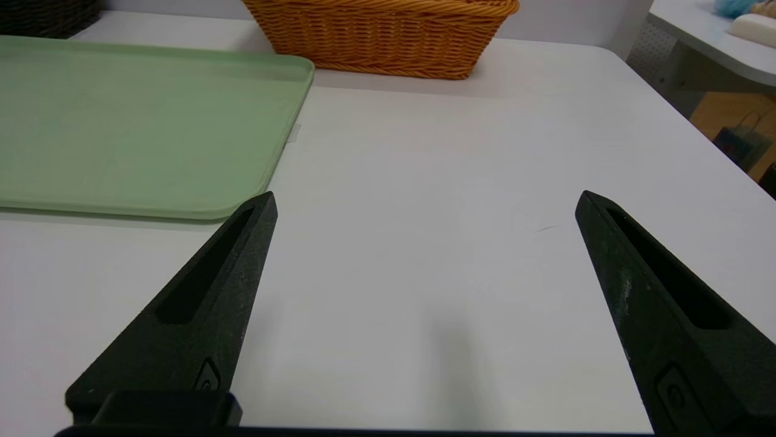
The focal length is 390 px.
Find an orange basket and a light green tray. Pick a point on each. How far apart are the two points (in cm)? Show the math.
Orange basket: pixel (421, 38), depth ≈ 40.4 cm
Light green tray: pixel (143, 128), depth ≈ 32.9 cm
Gap in the image plane ≈ 26.4 cm
Depth gap = 40.4 - 32.9 = 7.5 cm
Distance = sqrt(gap in the image plane^2 + depth gap^2) = sqrt(26.4^2 + 7.5^2) = 27.4 cm
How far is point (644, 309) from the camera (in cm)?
8.3
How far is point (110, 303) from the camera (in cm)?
20.6
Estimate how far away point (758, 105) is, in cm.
140.8
